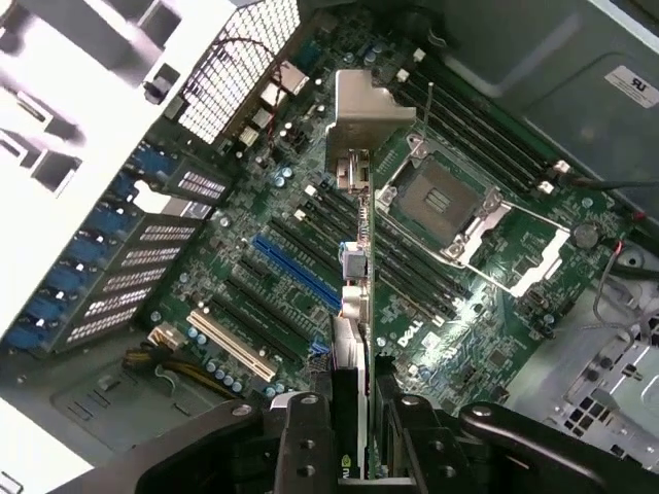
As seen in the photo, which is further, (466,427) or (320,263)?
(320,263)

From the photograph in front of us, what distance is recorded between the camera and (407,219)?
1.101 feet

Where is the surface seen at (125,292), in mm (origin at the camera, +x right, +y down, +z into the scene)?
(-145, 29, 287)

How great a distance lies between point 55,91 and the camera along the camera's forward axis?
13.89 inches

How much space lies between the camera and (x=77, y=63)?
0.352 meters

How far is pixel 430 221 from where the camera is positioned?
0.334 meters

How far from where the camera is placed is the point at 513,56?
271 mm

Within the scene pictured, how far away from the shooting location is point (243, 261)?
1.090 feet

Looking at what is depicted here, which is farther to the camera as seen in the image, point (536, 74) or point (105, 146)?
point (536, 74)

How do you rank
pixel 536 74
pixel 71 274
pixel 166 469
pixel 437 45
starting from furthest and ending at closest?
pixel 437 45 → pixel 536 74 → pixel 71 274 → pixel 166 469

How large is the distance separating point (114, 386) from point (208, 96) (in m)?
0.197

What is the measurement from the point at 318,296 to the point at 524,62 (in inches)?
8.95

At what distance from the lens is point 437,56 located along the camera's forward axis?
0.330 meters

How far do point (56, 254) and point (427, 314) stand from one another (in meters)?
0.261

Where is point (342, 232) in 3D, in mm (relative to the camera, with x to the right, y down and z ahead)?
(11, -16, 335)

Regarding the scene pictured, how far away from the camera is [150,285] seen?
0.327 metres

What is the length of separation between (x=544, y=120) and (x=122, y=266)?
319 mm
